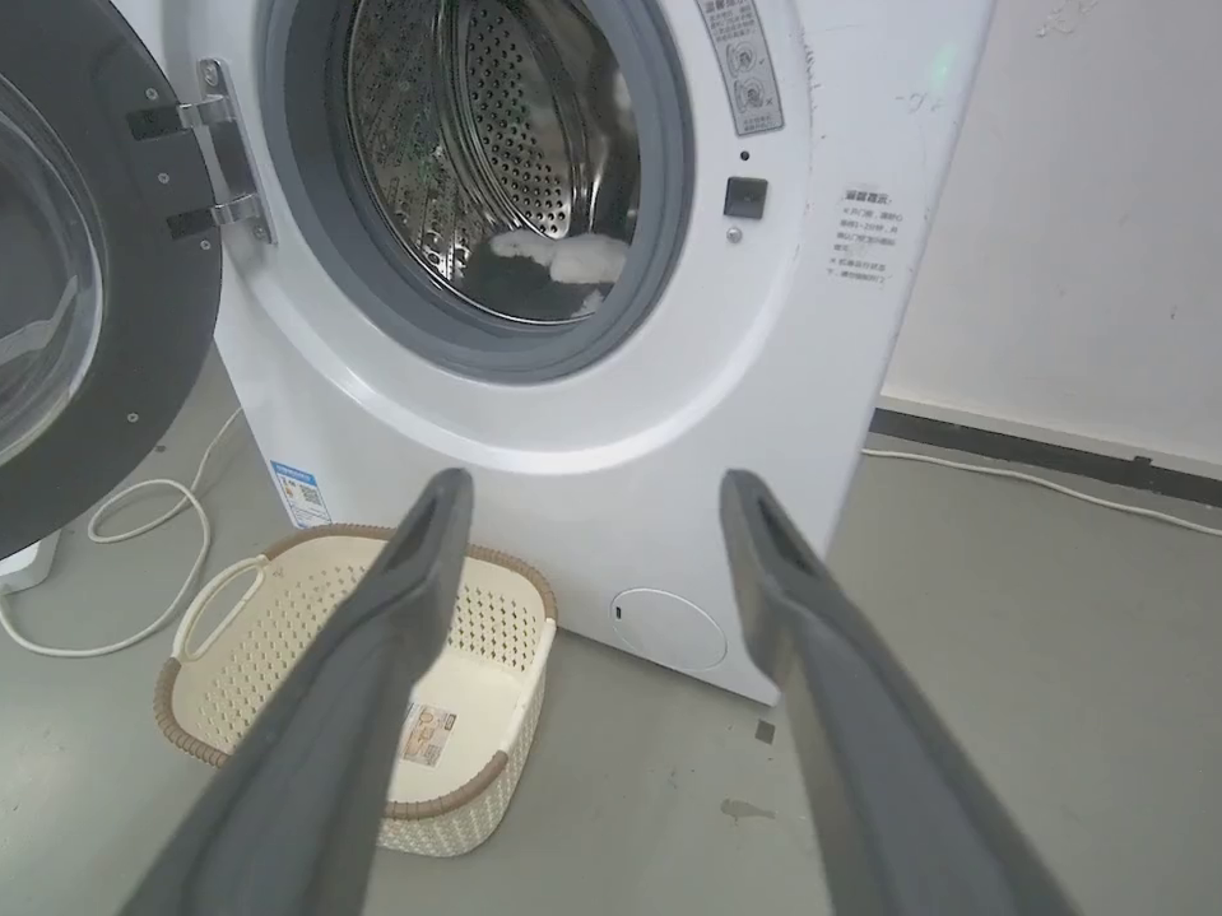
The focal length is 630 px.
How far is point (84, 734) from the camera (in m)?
0.618
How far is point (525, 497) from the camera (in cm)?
56.6
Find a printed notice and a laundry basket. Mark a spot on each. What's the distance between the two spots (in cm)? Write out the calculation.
Printed notice: at (867, 217), depth ≈ 32.0 cm
Laundry basket: at (475, 694), depth ≈ 63.4 cm
Offset across the image ≈ 44.7 cm
Depth offset = 63.4 − 32.0 = 31.4 cm
Total distance = √(offset across the image² + depth offset²) = √(44.7² + 31.4²) = 54.6 cm
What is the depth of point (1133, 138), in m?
0.650
